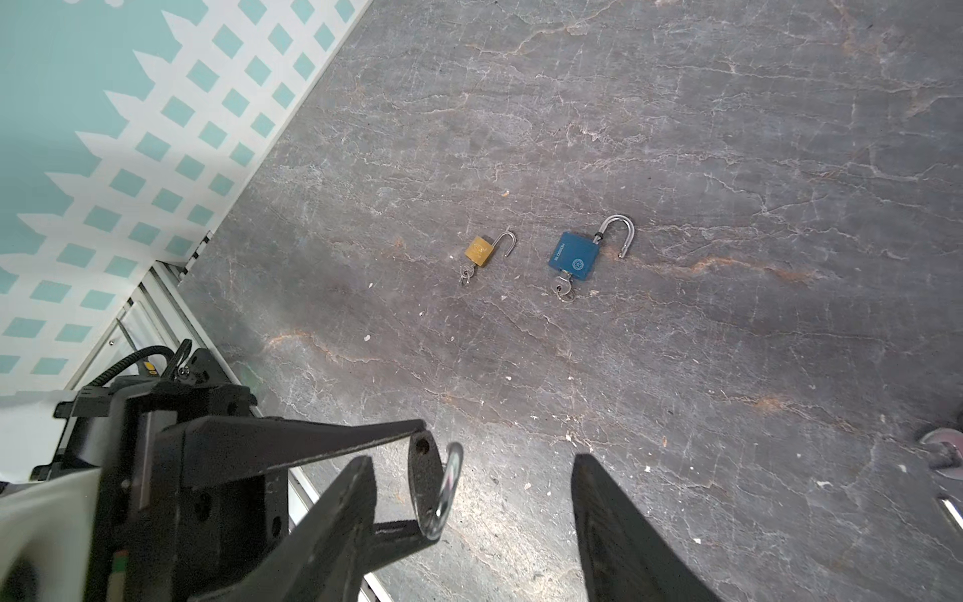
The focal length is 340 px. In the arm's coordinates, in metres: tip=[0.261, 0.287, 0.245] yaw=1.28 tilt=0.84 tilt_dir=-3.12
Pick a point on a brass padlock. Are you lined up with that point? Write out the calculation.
Brass padlock: pixel (479, 249)
Spot straight below the gripper: (551, 429)
Offset right in the image: about -0.062 m
Offset up in the image: about 0.169 m
Image right, in the arm's axes = (cos(yaw), sin(yaw)) = (cos(1.28), sin(1.28)) = (0.287, 0.958)
Image up, in the arm's axes = (-sin(yaw), cos(yaw)) = (-0.958, 0.287)
Move = offset right * image right + offset up * image up = -0.062 * (0.287, 0.958) + 0.169 * (-0.958, 0.287) = (-0.180, -0.011) m
New position = tip + move = (0.261, 0.287) + (-0.180, -0.011) = (0.081, 0.276) m
Distance to move = sqrt((-0.180)^2 + (-0.011)^2) = 0.180 m
Lined up (within 0.02 m)? 0.180 >= 0.02, so no
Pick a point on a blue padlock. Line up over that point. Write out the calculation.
Blue padlock: pixel (577, 249)
Spot straight below the gripper: (551, 429)
Offset right in the image: about 0.036 m
Offset up in the image: about 0.154 m
Image right, in the arm's axes = (cos(yaw), sin(yaw)) = (cos(1.28), sin(1.28)) = (0.287, 0.958)
Image up, in the arm's axes = (-sin(yaw), cos(yaw)) = (-0.958, 0.287)
Move = offset right * image right + offset up * image up = 0.036 * (0.287, 0.958) + 0.154 * (-0.958, 0.287) = (-0.137, 0.079) m
New position = tip + move = (0.261, 0.287) + (-0.137, 0.079) = (0.124, 0.366) m
Distance to move = sqrt((-0.137)^2 + 0.079^2) = 0.158 m
Lined up before moving (within 0.02 m)? 0.158 >= 0.02, so no
